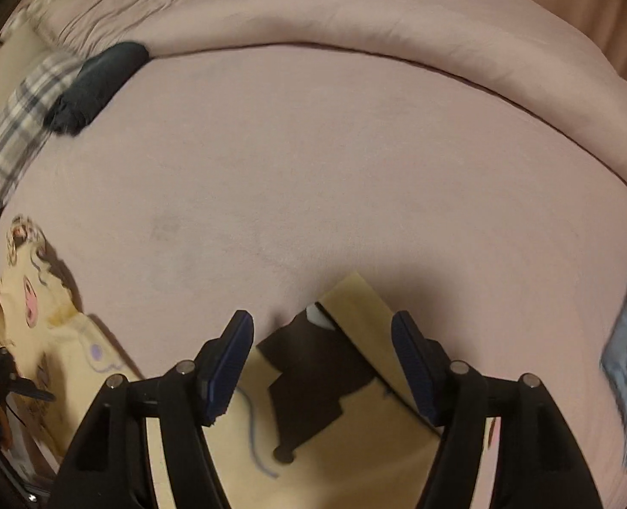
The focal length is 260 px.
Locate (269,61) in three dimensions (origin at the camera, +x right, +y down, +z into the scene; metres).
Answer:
(-0.060, -0.247, 0.269)

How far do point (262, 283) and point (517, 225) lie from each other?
198 mm

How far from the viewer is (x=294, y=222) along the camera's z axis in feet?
0.584

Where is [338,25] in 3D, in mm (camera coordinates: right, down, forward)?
(24, -252, 206)

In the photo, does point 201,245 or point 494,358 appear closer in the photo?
point 494,358

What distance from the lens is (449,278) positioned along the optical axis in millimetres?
154

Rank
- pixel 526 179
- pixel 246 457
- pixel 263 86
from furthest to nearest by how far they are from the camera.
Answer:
pixel 263 86 → pixel 526 179 → pixel 246 457

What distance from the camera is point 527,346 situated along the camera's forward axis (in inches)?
5.06

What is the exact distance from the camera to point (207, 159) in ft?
0.692

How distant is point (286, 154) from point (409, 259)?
127mm

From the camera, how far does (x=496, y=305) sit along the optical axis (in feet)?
0.471

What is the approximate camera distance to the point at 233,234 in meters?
0.179

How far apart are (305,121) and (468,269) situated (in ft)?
0.601

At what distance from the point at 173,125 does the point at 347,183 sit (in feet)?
0.714

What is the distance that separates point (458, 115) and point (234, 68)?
0.930 ft

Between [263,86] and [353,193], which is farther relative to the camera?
[263,86]

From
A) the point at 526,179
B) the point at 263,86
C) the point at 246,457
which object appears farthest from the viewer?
the point at 263,86

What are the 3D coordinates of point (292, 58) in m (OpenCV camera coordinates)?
(-0.030, -0.249, 0.266)

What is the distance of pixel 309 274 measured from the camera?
0.164m

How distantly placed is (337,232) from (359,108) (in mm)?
135

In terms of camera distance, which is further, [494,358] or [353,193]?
[353,193]

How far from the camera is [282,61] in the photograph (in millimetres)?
265

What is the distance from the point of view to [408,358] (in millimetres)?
85
